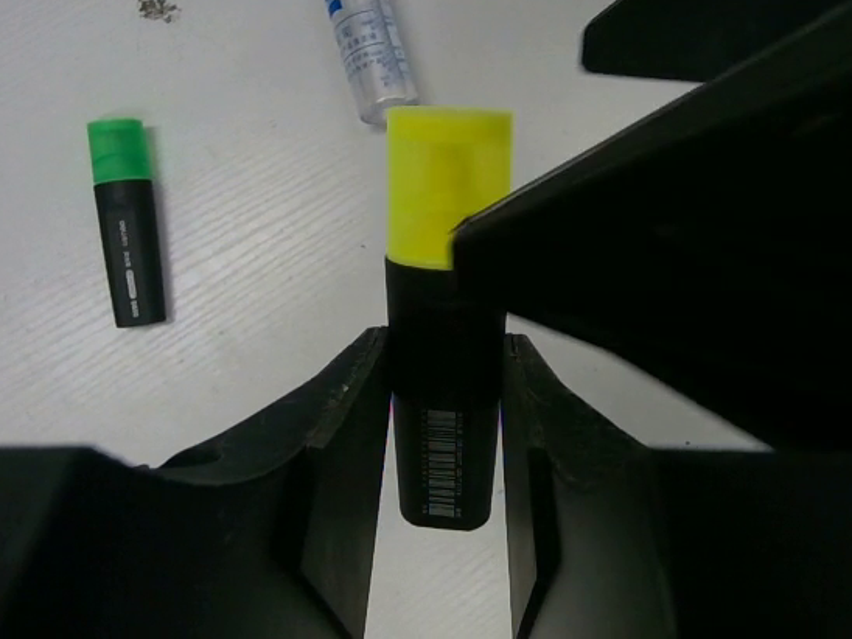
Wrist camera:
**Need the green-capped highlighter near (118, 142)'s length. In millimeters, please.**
104

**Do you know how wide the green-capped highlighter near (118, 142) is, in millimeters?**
26

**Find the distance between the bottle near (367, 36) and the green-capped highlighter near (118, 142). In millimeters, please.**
135

